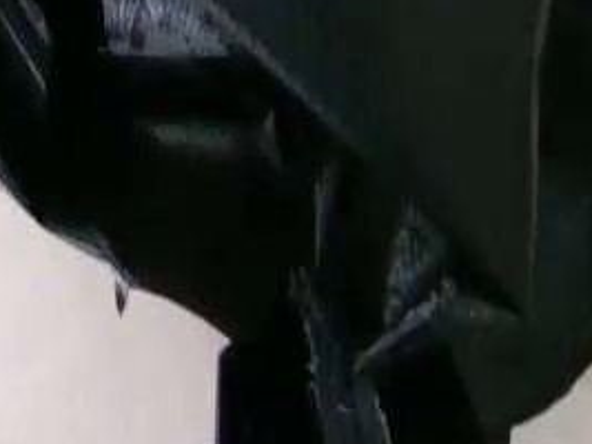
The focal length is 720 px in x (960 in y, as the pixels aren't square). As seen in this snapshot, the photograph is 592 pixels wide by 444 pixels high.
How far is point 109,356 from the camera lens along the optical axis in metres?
0.385

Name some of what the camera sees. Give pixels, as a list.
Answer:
- garbage bag (262,16)

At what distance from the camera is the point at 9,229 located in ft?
1.154

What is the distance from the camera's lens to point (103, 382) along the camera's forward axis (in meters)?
0.396

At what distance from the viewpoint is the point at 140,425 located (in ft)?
1.342
